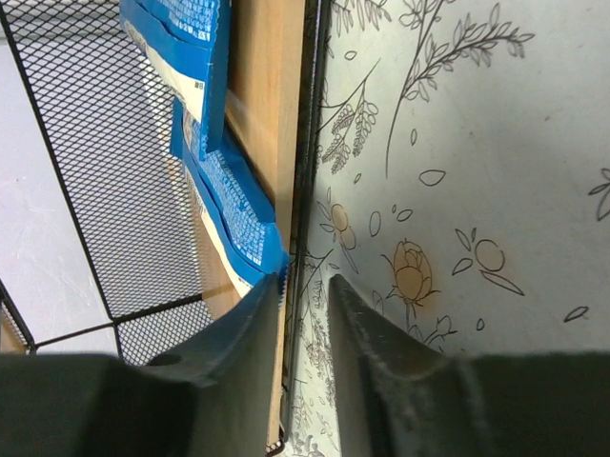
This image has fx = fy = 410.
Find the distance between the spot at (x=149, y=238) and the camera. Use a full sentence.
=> Relative to the camera, the spot at (x=149, y=238) sits at a depth of 0.509 m.
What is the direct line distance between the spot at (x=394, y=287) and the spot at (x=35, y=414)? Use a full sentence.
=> Measured point to point, the spot at (x=394, y=287) and the spot at (x=35, y=414) are 0.108 m apart.
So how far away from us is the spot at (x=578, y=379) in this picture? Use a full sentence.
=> The spot at (x=578, y=379) is at a depth of 0.032 m.
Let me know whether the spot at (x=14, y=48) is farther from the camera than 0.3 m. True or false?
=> False.
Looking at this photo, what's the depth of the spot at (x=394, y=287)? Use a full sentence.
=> The z-distance from the camera to the spot at (x=394, y=287) is 0.127 m.
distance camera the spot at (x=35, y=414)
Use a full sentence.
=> In camera coordinates, the spot at (x=35, y=414) has a depth of 0.030 m.
